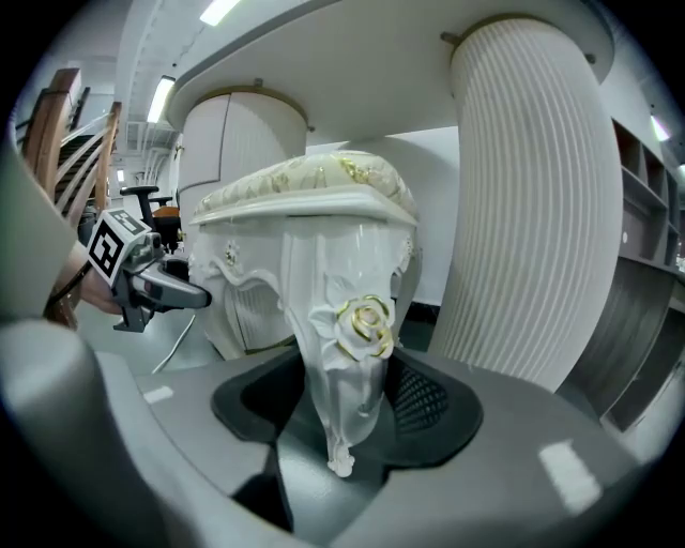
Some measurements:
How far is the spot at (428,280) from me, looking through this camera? about 58.6 centimeters
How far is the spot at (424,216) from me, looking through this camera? about 54.4 centimeters
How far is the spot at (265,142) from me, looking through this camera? about 30.1 centimeters
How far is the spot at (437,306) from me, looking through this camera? about 57.3 centimeters
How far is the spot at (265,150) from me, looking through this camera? about 30.8 centimeters
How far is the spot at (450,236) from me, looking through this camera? about 51.8 centimeters
